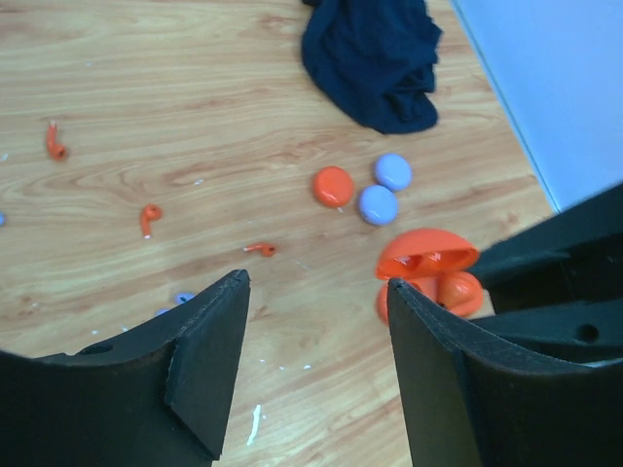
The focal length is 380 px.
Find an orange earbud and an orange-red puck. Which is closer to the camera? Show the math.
Orange earbud: at (152, 213), depth ~ 35.6 cm
Orange-red puck: at (334, 187), depth ~ 43.1 cm
Comparison: 35.6 < 43.1
Closer to the camera: orange earbud
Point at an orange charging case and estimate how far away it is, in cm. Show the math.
Pixel: (429, 258)
Opposite edges: (389, 243), (481, 286)
Apparent span = sqrt((481 - 389)**2 + (286 - 243)**2) = 102 px
Physical span ~ 4.6 cm
Distance from the camera = focal length * physical span / apparent span = 380 * 4.6 / 102 = 17.1 cm
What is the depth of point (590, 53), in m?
0.59
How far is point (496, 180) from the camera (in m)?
0.58
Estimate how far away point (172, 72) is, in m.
0.42
